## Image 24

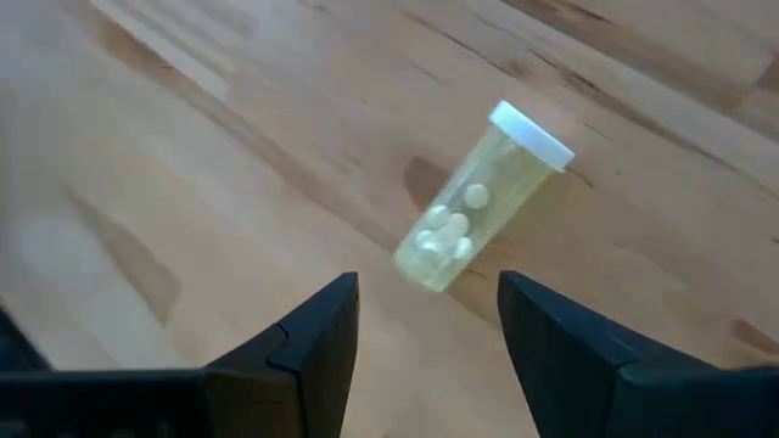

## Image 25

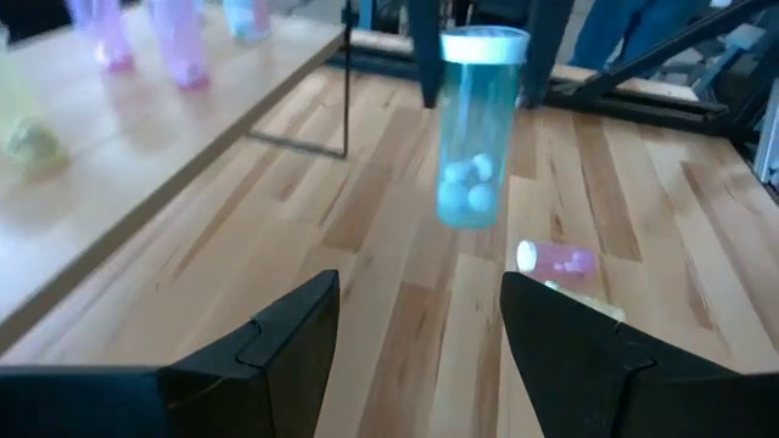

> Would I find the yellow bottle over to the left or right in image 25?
Left.
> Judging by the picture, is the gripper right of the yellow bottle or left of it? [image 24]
Left.
